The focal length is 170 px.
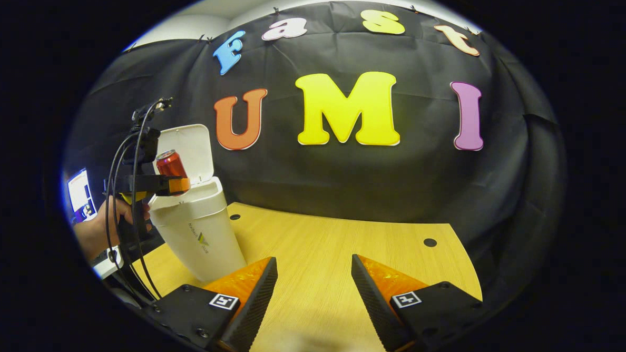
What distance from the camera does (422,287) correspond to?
0.07 meters

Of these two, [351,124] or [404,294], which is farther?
[351,124]

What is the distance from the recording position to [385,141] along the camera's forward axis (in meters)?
0.52

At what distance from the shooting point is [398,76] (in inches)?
17.34

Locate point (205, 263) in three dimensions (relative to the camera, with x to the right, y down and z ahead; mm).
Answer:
(-259, 233, 289)

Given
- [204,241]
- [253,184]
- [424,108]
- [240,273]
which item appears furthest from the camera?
[253,184]

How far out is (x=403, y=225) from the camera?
0.60m

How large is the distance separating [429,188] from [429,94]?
39.7 cm

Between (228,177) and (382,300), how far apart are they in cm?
82.2

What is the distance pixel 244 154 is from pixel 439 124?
30.62 inches

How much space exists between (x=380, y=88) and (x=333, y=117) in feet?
0.68

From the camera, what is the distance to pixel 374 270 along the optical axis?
0.348ft

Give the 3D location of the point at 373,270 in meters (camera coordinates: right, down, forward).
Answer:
(0.047, 0.083, 0.106)

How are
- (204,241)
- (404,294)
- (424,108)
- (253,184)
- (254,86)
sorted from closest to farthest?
(404,294) < (204,241) < (424,108) < (254,86) < (253,184)

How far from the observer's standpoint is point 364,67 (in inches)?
18.51

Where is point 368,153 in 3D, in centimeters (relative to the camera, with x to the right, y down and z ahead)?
(18.8, -8.8, 54.7)

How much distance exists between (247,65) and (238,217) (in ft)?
2.61

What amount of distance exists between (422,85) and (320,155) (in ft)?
1.62

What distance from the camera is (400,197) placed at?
1.876 feet

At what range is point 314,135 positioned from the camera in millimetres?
581

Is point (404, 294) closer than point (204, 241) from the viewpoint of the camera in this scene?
Yes

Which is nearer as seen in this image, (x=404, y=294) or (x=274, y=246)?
(x=404, y=294)

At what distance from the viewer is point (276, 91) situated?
574 millimetres
